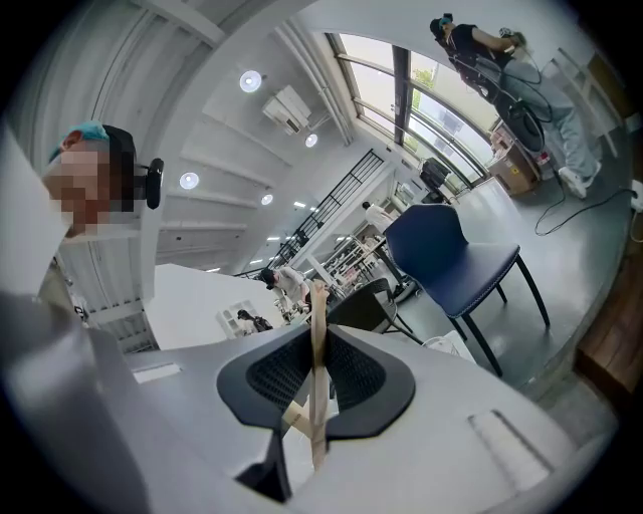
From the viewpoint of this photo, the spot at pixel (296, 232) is 7.111 metres away.
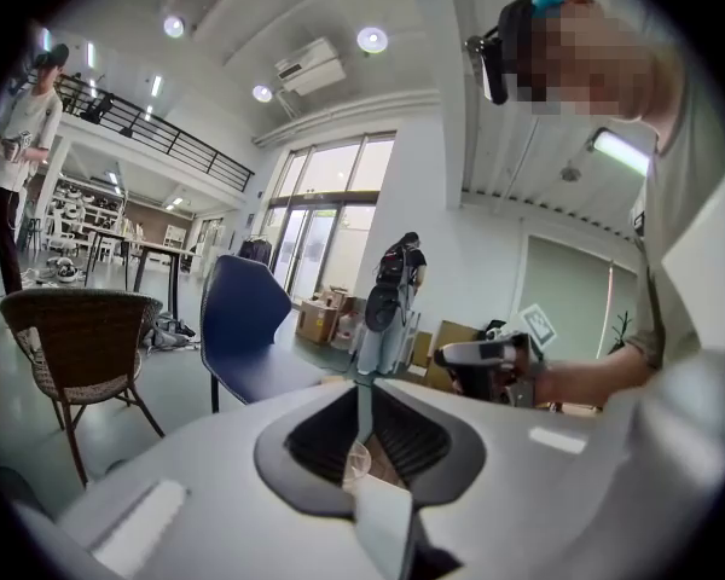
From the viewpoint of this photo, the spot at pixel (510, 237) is 2.137 metres away.
